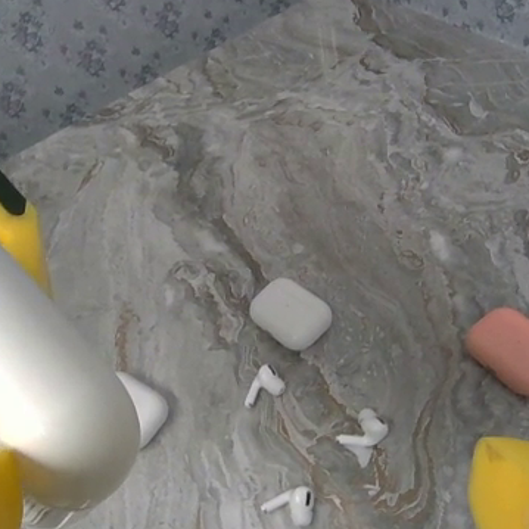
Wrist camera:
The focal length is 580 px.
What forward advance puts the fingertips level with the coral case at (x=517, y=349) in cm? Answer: Approximately 23.2 centimetres.
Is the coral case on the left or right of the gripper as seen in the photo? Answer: For the coral case, it's right.
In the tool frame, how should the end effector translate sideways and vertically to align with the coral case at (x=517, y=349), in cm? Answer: It's 17.5 centimetres right and 14.4 centimetres down.
